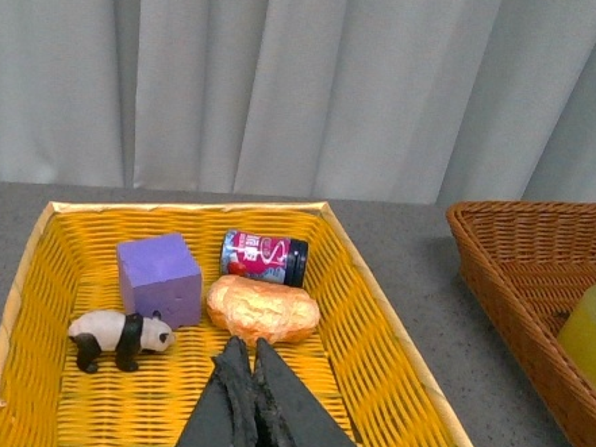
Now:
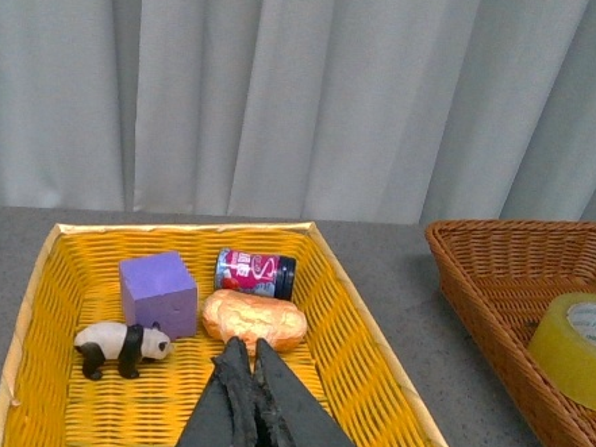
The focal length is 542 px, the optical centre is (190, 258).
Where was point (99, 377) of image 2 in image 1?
[95, 370]
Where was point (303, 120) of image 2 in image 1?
[316, 92]
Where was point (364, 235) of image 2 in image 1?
[378, 216]
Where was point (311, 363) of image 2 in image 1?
[324, 356]
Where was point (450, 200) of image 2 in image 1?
[471, 179]
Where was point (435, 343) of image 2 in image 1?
[456, 334]
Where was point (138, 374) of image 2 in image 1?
[137, 367]
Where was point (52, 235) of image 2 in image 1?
[44, 215]
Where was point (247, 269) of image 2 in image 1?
[256, 253]
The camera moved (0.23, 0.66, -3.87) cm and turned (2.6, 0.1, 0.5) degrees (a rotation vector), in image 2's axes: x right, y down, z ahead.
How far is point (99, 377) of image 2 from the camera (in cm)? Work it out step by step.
In image 1: (95, 370)
Lens distortion: small
With the camera's turn undone = (95, 370) rotated by (-2.6, -0.1, -0.5) degrees = (94, 397)
Disparity in y = 397 - 377 = 20 px
Pixels from centre = 397 - 258 = 139 px
Depth = (focal length · move down - pixels from centre · move ahead) / disparity = (542 · 0.66 - 139 · (-3.87)) / 20 = (357.72 - (-537.93)) / 20 = 895.65 / 20 = 44.8 cm
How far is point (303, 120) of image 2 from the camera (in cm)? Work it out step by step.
In image 1: (316, 92)
Lens distortion: small
With the camera's turn undone = (316, 92) rotated by (-2.6, -0.1, -0.5) degrees = (312, 118)
Disparity in x = 312 - 303 = 9 px, too small to triangulate
Depth by eye ≈ 64.0 cm
